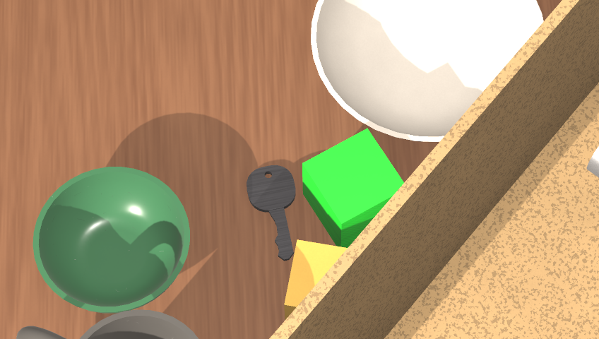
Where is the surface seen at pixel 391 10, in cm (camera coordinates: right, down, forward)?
(5.2, -8.9, 95.8)

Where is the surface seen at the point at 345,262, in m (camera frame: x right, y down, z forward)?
(0.019, 0.039, 0.718)

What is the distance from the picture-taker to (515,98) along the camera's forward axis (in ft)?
2.576

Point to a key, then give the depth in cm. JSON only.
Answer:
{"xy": [274, 200], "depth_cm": 91.2}

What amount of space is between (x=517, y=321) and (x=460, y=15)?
0.598 ft

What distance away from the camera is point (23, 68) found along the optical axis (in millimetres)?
951

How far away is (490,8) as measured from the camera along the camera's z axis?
3.119ft

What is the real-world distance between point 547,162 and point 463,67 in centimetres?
7.2

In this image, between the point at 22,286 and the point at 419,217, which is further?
the point at 22,286

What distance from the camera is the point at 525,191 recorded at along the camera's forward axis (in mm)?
913

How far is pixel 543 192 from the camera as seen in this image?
91.3 cm

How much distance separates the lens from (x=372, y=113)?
92.2 cm

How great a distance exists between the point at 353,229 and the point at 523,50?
16.6cm

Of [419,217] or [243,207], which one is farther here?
[243,207]

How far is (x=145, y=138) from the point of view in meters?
0.932

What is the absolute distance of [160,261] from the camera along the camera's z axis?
89.5 cm

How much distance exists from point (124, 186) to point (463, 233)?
0.588 ft

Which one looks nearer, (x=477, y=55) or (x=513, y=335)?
(x=513, y=335)
